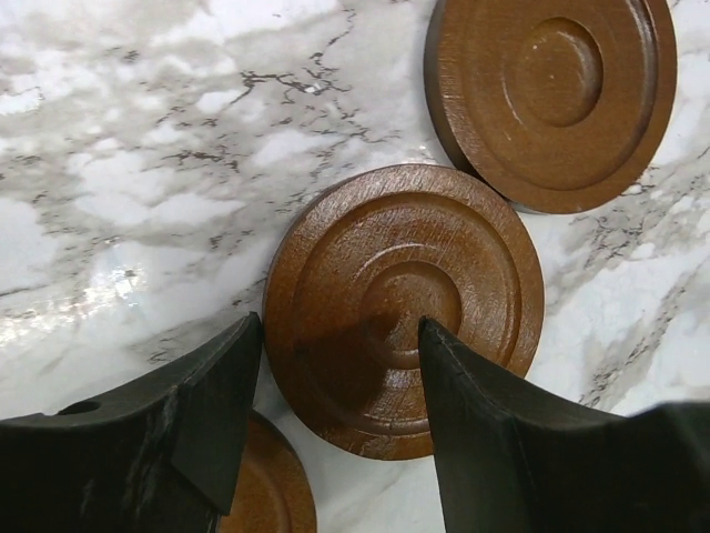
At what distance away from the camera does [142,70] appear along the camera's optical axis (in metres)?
0.135

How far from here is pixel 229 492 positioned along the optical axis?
0.109 metres

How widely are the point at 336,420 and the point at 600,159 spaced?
14.6 centimetres

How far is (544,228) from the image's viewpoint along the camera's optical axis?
182 mm

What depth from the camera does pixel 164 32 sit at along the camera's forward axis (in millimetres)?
136

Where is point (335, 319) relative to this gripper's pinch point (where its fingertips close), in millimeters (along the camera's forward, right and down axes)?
(2, -1, -2)

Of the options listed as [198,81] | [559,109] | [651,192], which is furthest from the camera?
[651,192]

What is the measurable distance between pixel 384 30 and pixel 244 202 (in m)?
0.079

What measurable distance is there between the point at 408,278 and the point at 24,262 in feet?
0.406

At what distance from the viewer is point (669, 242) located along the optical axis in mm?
202

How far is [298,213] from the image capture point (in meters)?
0.153

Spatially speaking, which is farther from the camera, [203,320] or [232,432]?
[203,320]

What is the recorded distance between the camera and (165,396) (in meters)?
0.080

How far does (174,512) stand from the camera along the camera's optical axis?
0.078 m

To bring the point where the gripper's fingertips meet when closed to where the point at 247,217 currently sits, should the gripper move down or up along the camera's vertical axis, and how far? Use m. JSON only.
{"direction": "up", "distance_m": 0.037}

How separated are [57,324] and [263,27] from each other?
11.7 cm

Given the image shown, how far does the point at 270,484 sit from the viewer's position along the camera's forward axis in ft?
0.492

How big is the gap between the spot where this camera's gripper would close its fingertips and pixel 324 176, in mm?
53

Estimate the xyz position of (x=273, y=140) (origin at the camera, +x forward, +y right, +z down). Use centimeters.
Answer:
(14.8, -2.9, -4.5)

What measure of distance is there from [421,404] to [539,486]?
0.356 feet

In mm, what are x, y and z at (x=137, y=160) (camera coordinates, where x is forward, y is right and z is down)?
(137, -70, -35)

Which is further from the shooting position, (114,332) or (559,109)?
(559,109)

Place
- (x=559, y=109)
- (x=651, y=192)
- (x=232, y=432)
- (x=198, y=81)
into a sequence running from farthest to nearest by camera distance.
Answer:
(x=651, y=192)
(x=559, y=109)
(x=198, y=81)
(x=232, y=432)

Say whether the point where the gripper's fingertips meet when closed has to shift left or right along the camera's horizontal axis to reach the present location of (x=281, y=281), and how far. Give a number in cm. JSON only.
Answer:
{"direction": "left", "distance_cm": 1.9}

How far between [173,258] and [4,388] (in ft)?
0.212

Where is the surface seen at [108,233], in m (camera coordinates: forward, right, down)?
(0.138, -0.080, -0.012)

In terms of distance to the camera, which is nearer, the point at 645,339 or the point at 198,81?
the point at 198,81
